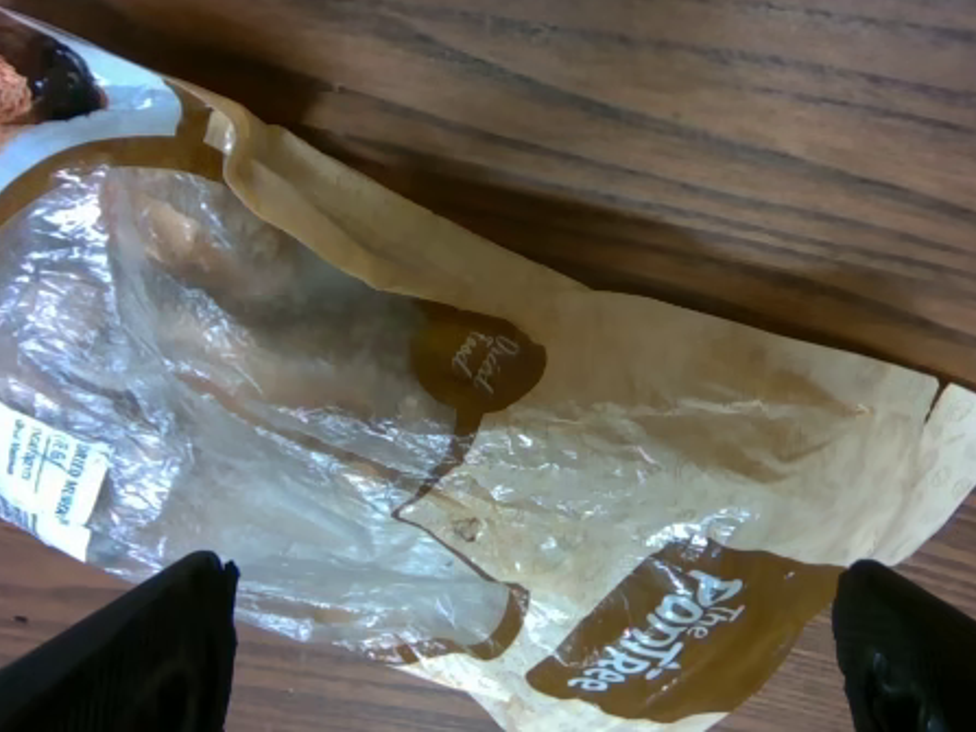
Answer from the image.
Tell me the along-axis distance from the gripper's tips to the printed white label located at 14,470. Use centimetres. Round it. 4
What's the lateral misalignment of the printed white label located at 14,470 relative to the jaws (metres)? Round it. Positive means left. +0.11
